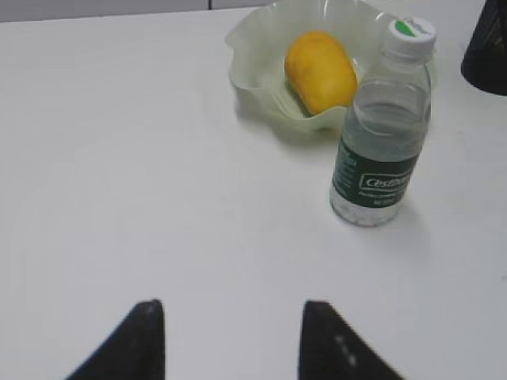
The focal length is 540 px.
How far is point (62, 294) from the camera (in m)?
0.411
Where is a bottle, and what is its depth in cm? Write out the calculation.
Location: (387, 120)
Endpoints: (349, 108), (424, 133)
Apparent size = √((424 - 349)² + (133 - 108)²) = 79 px
Real size ≈ 5.6 cm
Depth = focal length · real size / apparent size = 540 · 5.6 / 79 = 38.3 cm
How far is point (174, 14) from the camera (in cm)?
69.7
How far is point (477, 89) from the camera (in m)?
0.595
